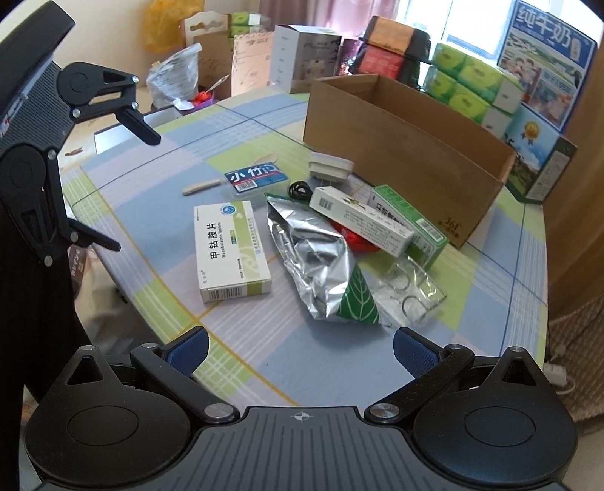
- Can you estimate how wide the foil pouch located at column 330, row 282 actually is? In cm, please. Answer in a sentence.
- The breadth of the foil pouch located at column 330, row 282 is about 6.6 cm.
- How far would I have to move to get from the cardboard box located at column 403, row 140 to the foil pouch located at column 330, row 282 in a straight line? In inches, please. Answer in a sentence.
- In the real scene, the cardboard box located at column 403, row 140 and the foil pouch located at column 330, row 282 are separated by 9.3 in, point to point.
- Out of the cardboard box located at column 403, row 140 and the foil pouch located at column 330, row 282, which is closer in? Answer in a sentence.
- Comparing the cardboard box located at column 403, row 140 with the foil pouch located at column 330, row 282, the nearer to the camera is the foil pouch.
